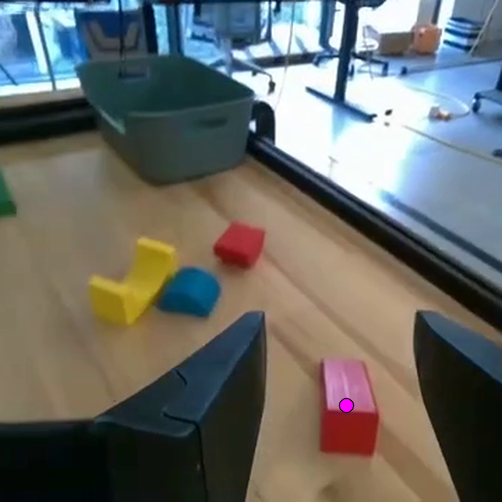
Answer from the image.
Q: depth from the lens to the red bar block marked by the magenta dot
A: 0.247 metres
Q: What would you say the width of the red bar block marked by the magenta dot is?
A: 0.029 metres
